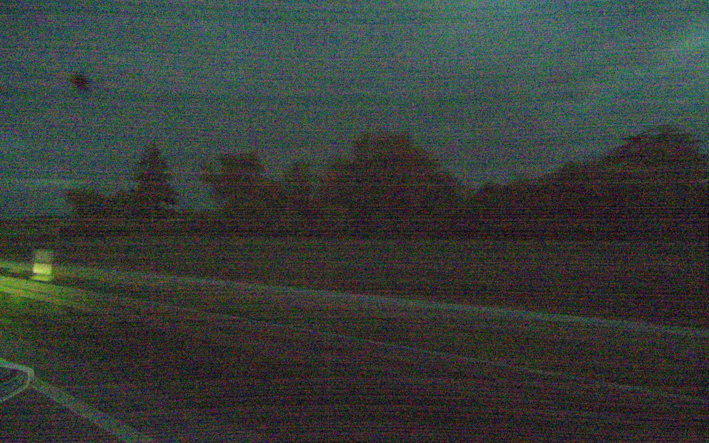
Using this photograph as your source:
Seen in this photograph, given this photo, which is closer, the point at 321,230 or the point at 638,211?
the point at 638,211

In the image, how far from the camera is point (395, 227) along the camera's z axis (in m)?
42.4

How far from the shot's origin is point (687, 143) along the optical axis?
132ft

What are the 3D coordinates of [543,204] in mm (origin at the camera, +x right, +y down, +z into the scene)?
(15982, -1944, 30714)

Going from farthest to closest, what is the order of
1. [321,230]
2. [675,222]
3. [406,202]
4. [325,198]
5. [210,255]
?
[325,198] > [321,230] > [406,202] > [675,222] > [210,255]

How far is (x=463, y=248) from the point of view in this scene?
22721 millimetres

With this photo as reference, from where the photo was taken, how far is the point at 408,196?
1491 inches

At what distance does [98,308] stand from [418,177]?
35.4 m

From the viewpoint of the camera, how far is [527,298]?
10.3 meters

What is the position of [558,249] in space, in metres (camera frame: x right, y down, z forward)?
(11.34, 1.11, 20.16)

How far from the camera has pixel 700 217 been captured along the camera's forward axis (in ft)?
87.0

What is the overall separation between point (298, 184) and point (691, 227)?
1711 inches

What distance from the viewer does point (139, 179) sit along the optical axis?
201ft

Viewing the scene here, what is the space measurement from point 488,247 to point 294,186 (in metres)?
35.2

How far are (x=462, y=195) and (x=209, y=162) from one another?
4899 cm

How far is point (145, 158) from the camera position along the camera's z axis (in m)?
61.3

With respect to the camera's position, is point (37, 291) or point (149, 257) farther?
point (149, 257)

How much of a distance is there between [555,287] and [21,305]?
1326 centimetres

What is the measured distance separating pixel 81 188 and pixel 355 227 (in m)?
69.5

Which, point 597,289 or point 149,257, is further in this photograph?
point 149,257

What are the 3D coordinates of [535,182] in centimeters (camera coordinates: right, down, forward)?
(1604, -389, 3227)

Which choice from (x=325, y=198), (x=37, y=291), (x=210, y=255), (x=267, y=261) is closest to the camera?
(x=37, y=291)

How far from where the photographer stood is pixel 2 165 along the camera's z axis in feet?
78.2
